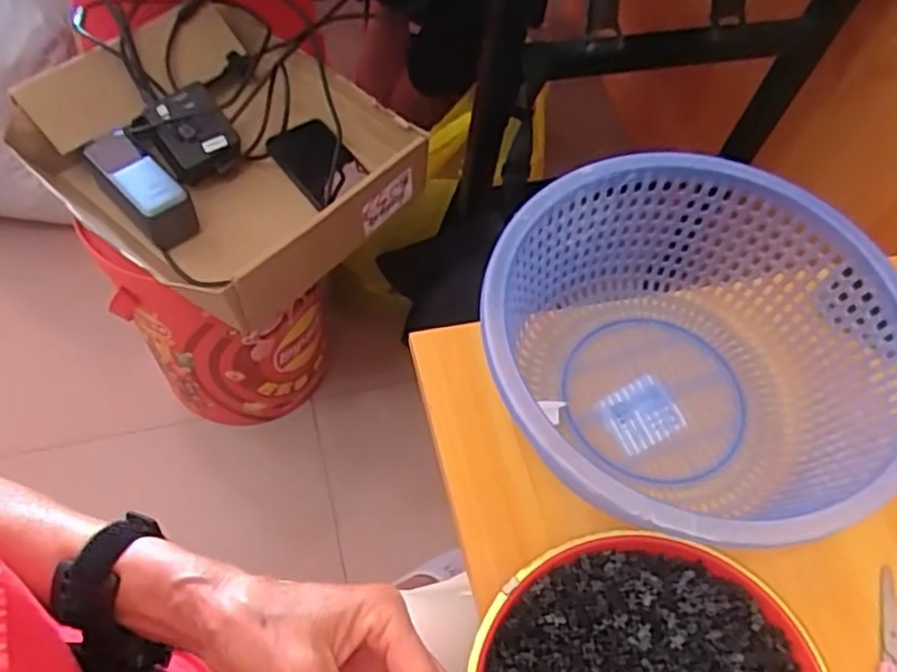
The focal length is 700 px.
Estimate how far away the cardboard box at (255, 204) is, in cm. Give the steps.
Edges: (64, 61), (351, 256)
True size ≈ 38.3 cm
Size in the image = √((351 - 64)² + (256 - 61)²) = 347 px
Distance = focal length · true size / size in the image = 700 · 38.3 / 347 = 77.3 cm
